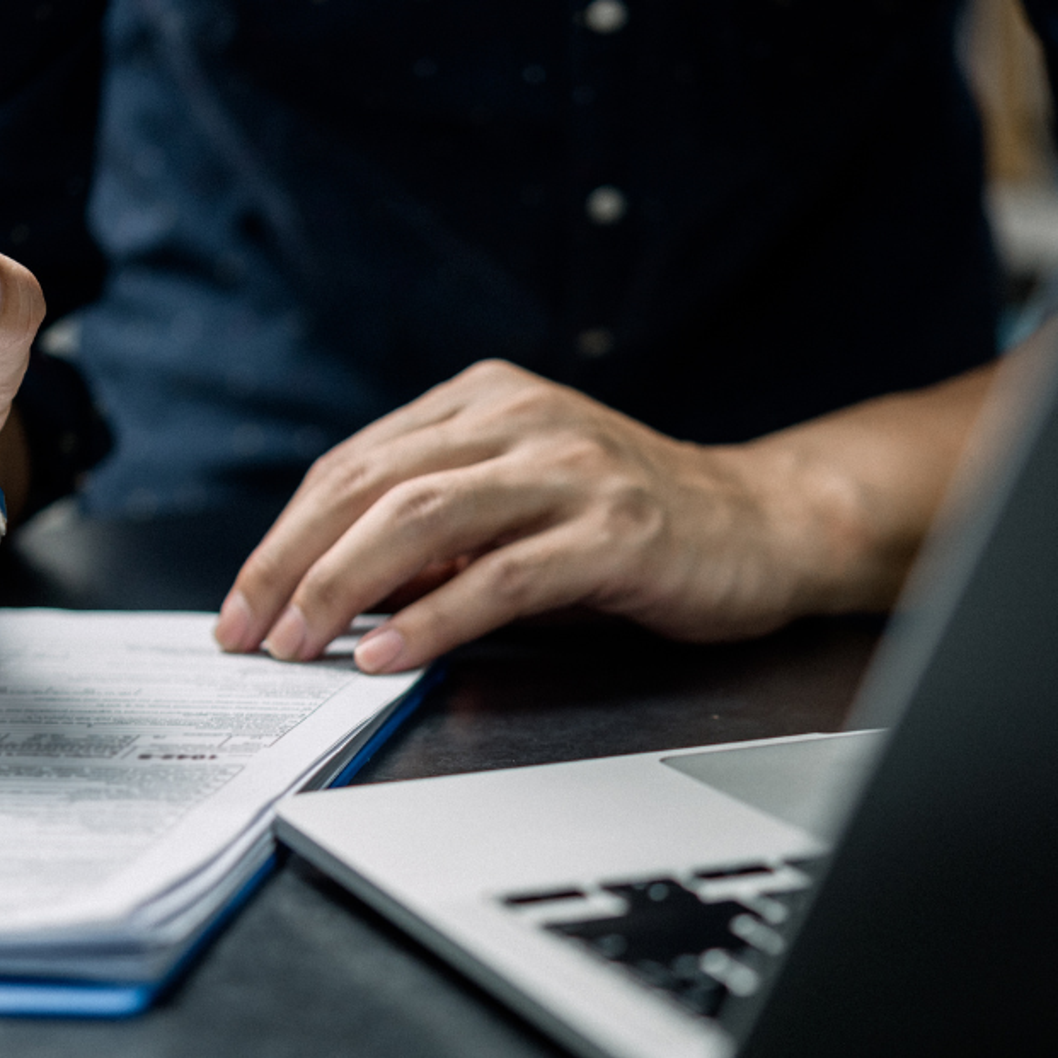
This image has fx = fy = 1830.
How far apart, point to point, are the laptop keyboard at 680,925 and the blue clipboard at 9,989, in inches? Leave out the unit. 6.4
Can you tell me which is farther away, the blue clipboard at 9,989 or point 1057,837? blue clipboard at 9,989
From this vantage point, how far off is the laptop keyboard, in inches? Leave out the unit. 17.1
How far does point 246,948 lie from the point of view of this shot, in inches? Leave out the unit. 18.7
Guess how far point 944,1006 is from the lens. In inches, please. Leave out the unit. 15.0
